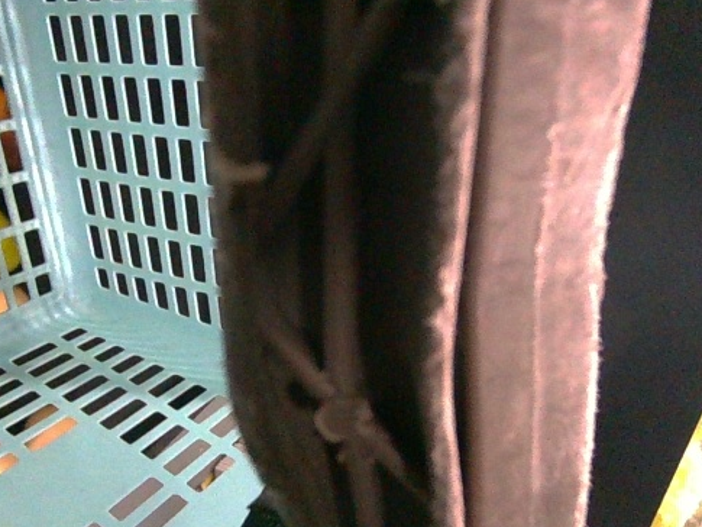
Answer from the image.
How far does the spot at (22, 346) lie from the point of view of this shot?
Answer:
I'd say 31.9 cm.
Find the depth of the spot at (145, 32).
Answer:
The depth is 27.3 cm.
I'd like the distance from the camera to the spot at (57, 372).
Answer:
Roughly 30.3 cm from the viewpoint.
In this picture, how far from the camera is the spot at (15, 119)?
Answer:
Somewhere near 30.4 cm.
Any idea how far the spot at (22, 346) is from the spot at (87, 309)?
Answer:
Estimated: 4.1 cm.
